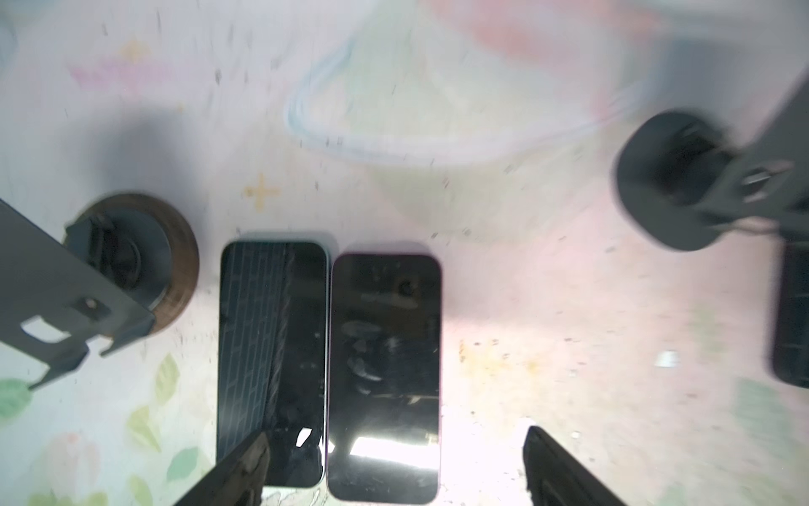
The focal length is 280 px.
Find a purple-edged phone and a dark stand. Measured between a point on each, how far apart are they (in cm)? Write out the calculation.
Purple-edged phone: pixel (384, 351), depth ≈ 18.5 cm
Dark stand: pixel (664, 188), depth ≈ 18.7 cm
Offset across the image ≈ 20.9 cm
Depth offset = 18.7 − 18.5 = 0.2 cm
Distance = √(offset across the image² + depth offset²) = √(20.9² + 0.2²) = 20.9 cm
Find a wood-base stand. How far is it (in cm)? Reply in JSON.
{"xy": [175, 270], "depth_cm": 19.0}
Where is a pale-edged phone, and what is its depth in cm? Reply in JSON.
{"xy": [270, 342], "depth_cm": 18.7}
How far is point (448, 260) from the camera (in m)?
0.191
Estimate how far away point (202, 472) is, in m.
0.191
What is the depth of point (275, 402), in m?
0.185
